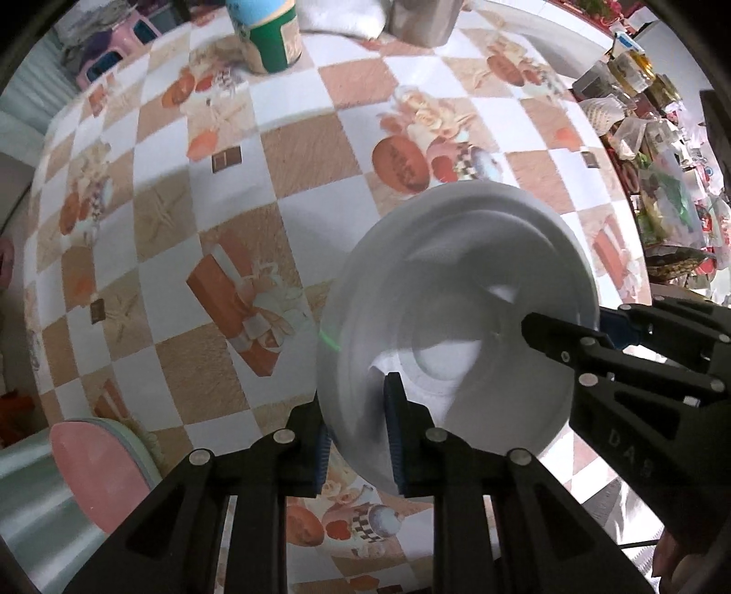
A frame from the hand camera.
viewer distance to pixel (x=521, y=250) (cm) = 11
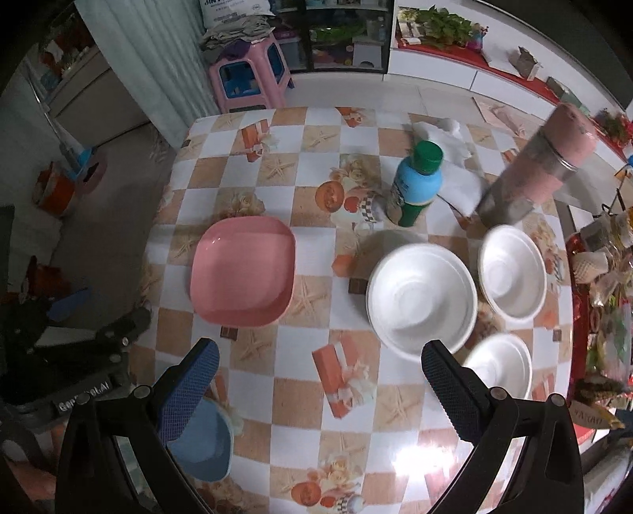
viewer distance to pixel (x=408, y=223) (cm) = 29
